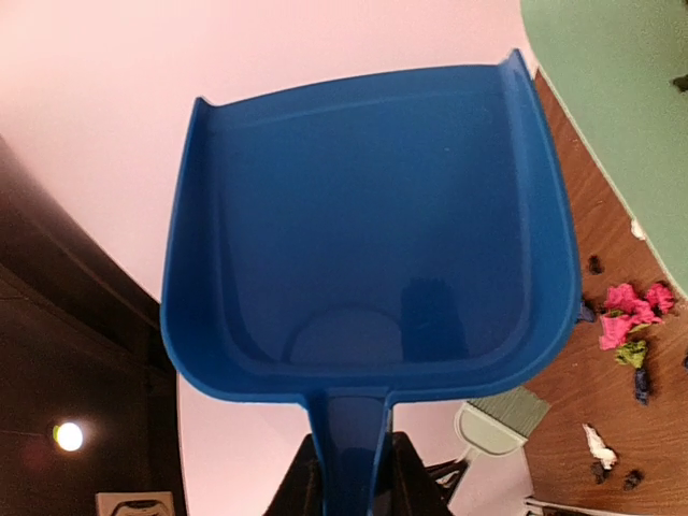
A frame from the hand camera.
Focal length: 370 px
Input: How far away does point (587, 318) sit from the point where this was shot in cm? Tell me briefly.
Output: The z-distance from the camera to point (587, 318) is 48.6 centimeters.
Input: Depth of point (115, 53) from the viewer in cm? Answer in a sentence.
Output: As far as I can tell, point (115, 53) is 39.8 centimeters from the camera.
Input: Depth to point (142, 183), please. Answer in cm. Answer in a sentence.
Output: From where the picture was taken, point (142, 183) is about 63.6 centimeters away.
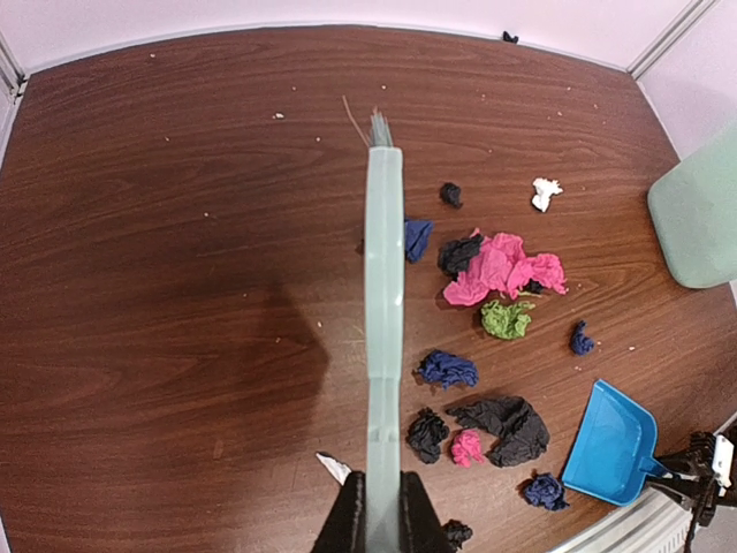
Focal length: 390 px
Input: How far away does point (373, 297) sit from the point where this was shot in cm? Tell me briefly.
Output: The z-distance from the camera to point (373, 297) is 10.0 centimeters.
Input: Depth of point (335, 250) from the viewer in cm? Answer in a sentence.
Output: As far as I can tell, point (335, 250) is 36.3 centimeters from the camera.
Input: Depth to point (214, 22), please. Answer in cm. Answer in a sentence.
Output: From where the picture was taken, point (214, 22) is about 42.4 centimeters away.
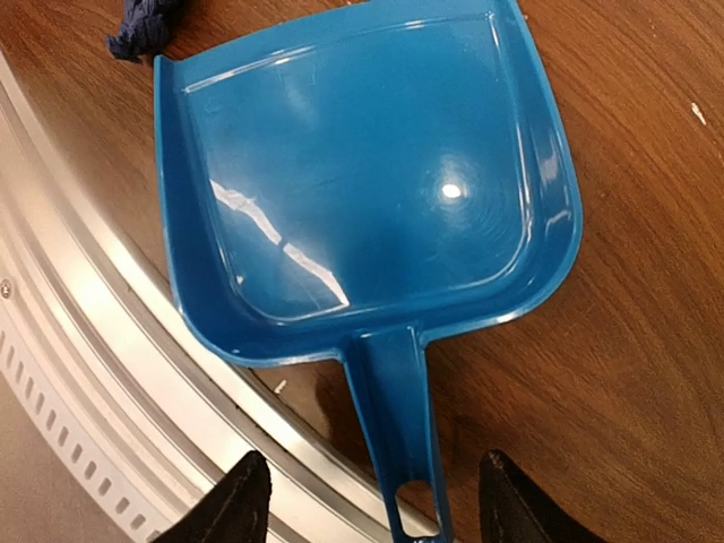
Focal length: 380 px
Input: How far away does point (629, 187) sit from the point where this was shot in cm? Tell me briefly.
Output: The z-distance from the camera to point (629, 187) is 10.5 centimeters.
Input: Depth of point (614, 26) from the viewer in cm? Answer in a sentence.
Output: As far as I can tell, point (614, 26) is 10.1 centimeters from the camera.
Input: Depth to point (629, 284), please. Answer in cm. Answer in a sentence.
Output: From where the picture was taken, point (629, 284) is about 10.7 centimeters away.
